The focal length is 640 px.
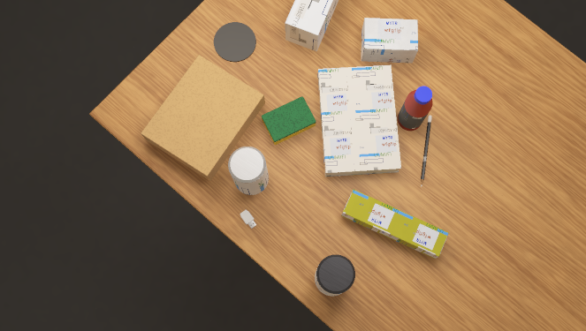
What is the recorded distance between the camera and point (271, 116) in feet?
4.04

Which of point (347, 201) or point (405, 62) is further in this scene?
point (405, 62)

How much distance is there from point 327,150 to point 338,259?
23.2cm

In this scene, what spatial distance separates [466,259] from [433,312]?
11.9cm

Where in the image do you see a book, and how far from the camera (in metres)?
[358, 121], 1.222 metres

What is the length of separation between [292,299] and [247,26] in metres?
1.01

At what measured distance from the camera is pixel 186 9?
2.25 m

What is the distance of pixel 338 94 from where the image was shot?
1.24m

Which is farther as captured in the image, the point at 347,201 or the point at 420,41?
the point at 420,41

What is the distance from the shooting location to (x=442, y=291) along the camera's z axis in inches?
46.41

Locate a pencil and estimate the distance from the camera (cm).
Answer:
[426, 149], 123.6 cm

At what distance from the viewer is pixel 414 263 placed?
1.19m

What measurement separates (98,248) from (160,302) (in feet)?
0.87

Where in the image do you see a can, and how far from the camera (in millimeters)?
[248, 170], 1110 millimeters

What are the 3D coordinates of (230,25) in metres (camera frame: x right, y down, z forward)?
(-0.127, -0.285, 1.301)

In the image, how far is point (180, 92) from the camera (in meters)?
1.22

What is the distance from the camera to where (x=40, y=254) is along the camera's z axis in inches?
80.96

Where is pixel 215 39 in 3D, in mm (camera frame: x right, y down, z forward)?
(-157, -255, 1294)

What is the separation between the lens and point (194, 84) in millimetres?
1225
